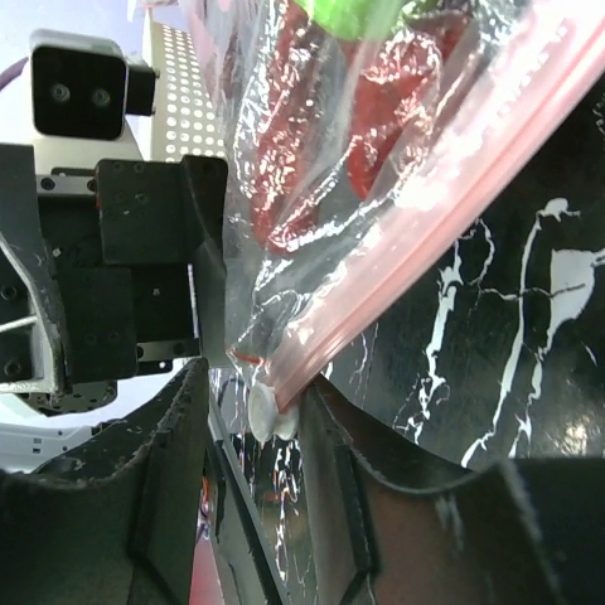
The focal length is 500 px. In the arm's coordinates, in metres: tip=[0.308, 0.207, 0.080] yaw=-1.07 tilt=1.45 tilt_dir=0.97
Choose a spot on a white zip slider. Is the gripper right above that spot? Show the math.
White zip slider: at (267, 414)
Spot straight below the gripper: (451, 375)
Gap right in the picture ≈ 0.010 m, ignoring height (the point only appears left of the landing spot because of the viewpoint)
Gap up in the picture ≈ -0.012 m
Picture right, in the arm's axes = (cos(yaw), sin(yaw)) = (cos(-1.07), sin(-1.07)) = (0.480, -0.877)
Picture up, in the arm's axes = (-sin(yaw), cos(yaw)) = (0.877, 0.480)
Move = gap right * picture right + gap up * picture up = 0.010 * (0.480, -0.877) + (-0.012) * (0.877, 0.480) = (-0.006, -0.015) m
Target = tip + move = (0.308, 0.207) + (-0.006, -0.015) = (0.302, 0.192) m
Distance to move = sqrt((-0.006)^2 + (-0.015)^2) = 0.016 m
Lined up (within 0.02 m)? 0.016 < 0.02, so yes
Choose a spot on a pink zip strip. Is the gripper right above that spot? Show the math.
Pink zip strip: at (475, 164)
Spot straight below the gripper: (451, 375)
Gap right in the picture ≈ 0.072 m
Gap up in the picture ≈ 0.035 m
Picture right, in the arm's axes = (cos(yaw), sin(yaw)) = (cos(-1.07), sin(-1.07)) = (0.480, -0.877)
Picture up, in the arm's axes = (-sin(yaw), cos(yaw)) = (0.877, 0.480)
Move = gap right * picture right + gap up * picture up = 0.072 * (0.480, -0.877) + 0.035 * (0.877, 0.480) = (0.065, -0.046) m
Target = tip + move = (0.308, 0.207) + (0.065, -0.046) = (0.373, 0.161) m
Distance to move = sqrt(0.065^2 + (-0.046)^2) = 0.080 m
Lined up (within 0.02 m)? 0.080 >= 0.02, so no
